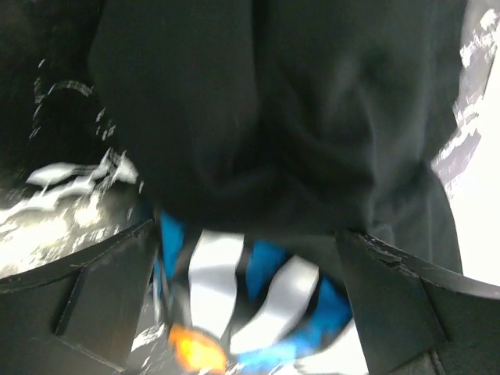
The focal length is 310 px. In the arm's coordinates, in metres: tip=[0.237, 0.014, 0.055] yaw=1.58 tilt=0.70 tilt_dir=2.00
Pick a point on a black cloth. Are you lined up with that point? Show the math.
Black cloth: at (273, 117)
Spot straight below the gripper: (247, 229)
Offset right in the picture ≈ 0.013 m
Offset up in the picture ≈ 0.054 m
Picture right, in the arm's axes = (cos(yaw), sin(yaw)) = (cos(1.58), sin(1.58)) = (-0.009, 1.000)
Picture up, in the arm's axes = (-sin(yaw), cos(yaw)) = (-1.000, -0.009)
Move = offset right * picture right + offset up * picture up = 0.013 * (-0.009, 1.000) + 0.054 * (-1.000, -0.009) = (-0.054, 0.013) m
New position = tip + move = (0.237, 0.014) + (-0.054, 0.013) = (0.183, 0.027) m
Distance to move = sqrt((-0.054)^2 + 0.013^2) = 0.056 m
Lined up (within 0.02 m)? 0.056 >= 0.02, so no
